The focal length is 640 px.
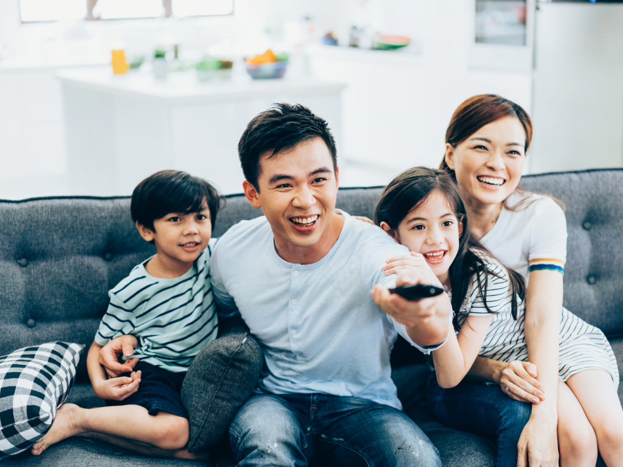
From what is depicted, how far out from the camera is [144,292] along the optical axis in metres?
1.63

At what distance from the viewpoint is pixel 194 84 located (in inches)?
150

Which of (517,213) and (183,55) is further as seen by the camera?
(183,55)

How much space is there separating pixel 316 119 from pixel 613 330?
3.95ft

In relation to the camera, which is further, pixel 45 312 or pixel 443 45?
pixel 443 45

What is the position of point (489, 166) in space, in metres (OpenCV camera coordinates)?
(0.45, -0.17, 1.62)

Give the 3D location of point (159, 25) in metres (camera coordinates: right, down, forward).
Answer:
(-1.62, -2.21, 6.90)

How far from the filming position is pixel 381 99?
18.8 feet

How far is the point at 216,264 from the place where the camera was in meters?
1.62

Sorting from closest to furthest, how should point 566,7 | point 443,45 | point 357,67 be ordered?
1. point 566,7
2. point 443,45
3. point 357,67

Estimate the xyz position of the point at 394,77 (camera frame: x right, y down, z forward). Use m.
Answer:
(0.72, -1.34, 5.53)

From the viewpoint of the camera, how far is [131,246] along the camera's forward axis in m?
1.81

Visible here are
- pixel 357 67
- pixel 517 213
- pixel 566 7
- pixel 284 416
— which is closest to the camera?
pixel 284 416

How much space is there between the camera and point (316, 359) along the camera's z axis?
1487 mm

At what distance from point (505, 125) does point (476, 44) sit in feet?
10.6

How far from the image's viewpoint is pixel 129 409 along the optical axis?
1476 millimetres

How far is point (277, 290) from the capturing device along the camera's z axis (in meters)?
1.50

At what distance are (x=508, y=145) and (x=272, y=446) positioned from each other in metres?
0.93

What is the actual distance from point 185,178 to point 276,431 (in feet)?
2.16

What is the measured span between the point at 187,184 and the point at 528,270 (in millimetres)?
908

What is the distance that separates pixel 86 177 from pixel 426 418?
364 cm

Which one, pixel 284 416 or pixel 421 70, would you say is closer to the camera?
pixel 284 416

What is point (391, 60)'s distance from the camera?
5.51 meters
